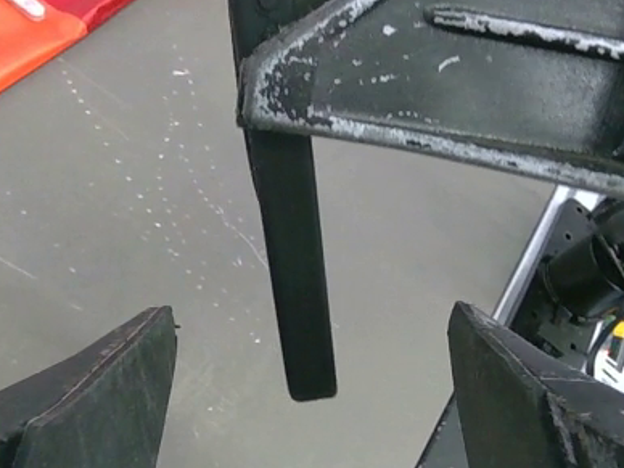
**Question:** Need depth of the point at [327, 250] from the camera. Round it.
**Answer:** It's about 18 in away.

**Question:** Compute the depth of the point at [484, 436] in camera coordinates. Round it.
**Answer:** 5 in or so.

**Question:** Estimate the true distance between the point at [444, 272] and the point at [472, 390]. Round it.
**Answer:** That's roughly 15 in.

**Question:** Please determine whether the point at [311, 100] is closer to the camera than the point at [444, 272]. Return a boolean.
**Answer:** true

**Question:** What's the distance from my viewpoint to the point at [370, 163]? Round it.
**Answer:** Maybe 21 in.

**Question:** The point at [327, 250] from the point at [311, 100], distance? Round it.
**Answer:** Straight line: 14 in.

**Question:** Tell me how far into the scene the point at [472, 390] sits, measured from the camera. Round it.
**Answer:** I'd say 5 in.

